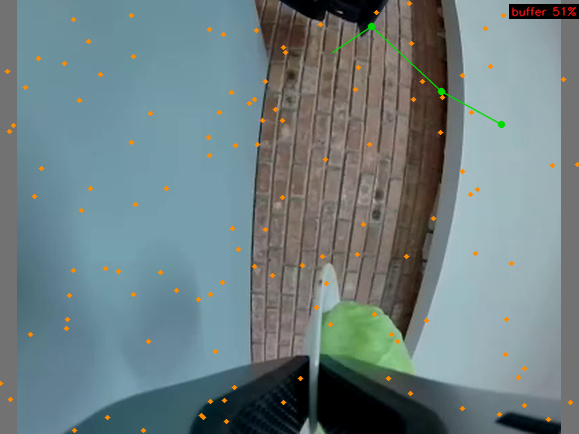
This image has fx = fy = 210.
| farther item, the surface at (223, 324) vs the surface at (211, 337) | The surface at (223, 324) |
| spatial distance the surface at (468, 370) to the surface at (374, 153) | 108.6cm |
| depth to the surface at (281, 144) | 69.8cm |
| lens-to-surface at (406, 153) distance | 68.2cm |
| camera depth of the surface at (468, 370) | 59.4cm |
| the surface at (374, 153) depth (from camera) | 68.8cm |
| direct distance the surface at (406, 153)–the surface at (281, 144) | 44.3cm |
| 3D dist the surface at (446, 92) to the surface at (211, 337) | 111.7cm |
